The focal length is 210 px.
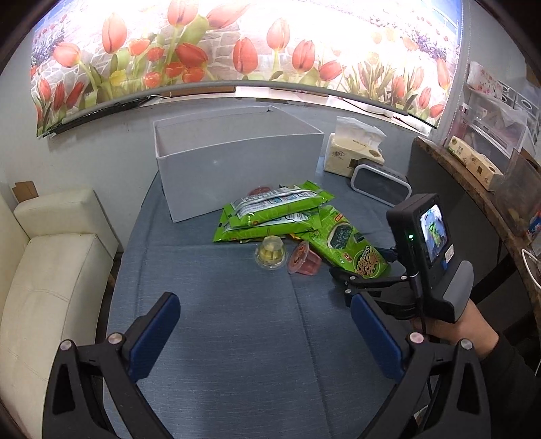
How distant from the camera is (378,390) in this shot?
16.8cm

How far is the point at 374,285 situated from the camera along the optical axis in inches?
8.10

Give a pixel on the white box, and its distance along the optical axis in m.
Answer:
(236, 176), 0.315 m

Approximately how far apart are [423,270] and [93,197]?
917mm

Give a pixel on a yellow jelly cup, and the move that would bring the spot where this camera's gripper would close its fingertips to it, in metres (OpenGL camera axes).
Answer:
(270, 256), offset (0.005, 0.004, -0.142)

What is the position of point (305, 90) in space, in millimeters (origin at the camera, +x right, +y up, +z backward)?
(100, 370, -439)

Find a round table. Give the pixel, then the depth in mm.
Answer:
(216, 337), 208 mm

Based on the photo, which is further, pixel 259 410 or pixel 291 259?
pixel 291 259

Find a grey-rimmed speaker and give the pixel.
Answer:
(380, 186)

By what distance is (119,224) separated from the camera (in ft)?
2.388

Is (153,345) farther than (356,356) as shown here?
No

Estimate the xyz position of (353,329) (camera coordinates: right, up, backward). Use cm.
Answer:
(10.8, -12.1, -22.5)

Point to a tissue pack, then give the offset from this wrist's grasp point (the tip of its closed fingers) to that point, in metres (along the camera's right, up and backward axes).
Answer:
[355, 152], offset (0.199, 0.218, -0.282)

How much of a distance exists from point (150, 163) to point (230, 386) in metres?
0.646

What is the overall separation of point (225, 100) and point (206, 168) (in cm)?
33.2

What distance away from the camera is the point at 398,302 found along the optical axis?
160 mm

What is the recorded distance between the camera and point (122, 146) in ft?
1.632

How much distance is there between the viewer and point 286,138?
0.308 m

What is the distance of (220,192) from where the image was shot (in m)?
0.323

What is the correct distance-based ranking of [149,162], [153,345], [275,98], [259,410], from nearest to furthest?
[153,345] → [259,410] → [275,98] → [149,162]

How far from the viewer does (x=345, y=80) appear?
0.422m

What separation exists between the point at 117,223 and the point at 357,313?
933 mm
